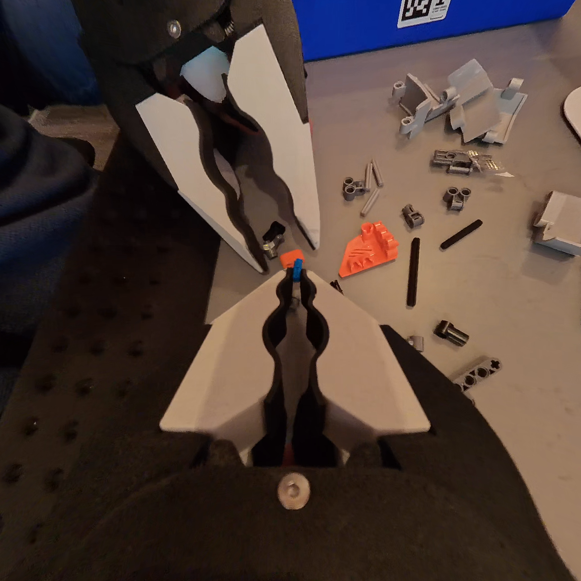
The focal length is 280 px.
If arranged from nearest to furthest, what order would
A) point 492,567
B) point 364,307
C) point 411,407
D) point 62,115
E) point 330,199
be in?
point 492,567, point 411,407, point 364,307, point 330,199, point 62,115

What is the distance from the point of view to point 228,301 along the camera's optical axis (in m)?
0.184

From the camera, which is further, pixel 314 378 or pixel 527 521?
pixel 314 378

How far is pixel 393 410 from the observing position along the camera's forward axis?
0.066m

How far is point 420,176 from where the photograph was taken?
203 millimetres

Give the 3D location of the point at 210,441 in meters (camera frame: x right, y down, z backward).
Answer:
(-0.018, 0.034, -0.062)

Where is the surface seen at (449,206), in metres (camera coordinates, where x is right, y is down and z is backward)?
(0.109, -0.057, -0.190)

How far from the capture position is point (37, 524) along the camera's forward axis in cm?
12.8

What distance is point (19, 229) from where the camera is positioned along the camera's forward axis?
6.95 inches

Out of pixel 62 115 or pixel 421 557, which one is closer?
pixel 421 557

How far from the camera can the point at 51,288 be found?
0.190 metres

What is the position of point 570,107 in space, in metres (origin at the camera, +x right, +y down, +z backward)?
(0.207, -0.135, -0.205)

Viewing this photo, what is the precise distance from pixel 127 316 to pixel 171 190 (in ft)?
0.301

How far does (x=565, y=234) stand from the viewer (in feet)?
0.553

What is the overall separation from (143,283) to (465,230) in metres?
0.205

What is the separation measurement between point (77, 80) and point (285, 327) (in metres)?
0.310

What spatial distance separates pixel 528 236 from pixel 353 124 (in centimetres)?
15.3

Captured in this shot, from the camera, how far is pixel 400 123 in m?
0.226

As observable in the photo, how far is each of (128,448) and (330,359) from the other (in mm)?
53

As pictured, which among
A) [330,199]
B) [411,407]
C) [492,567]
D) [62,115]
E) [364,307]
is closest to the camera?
[492,567]

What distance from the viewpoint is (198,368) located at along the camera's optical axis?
7.8 cm

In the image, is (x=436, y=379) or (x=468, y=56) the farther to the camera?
(x=468, y=56)

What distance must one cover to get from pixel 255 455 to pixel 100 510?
4.28 inches
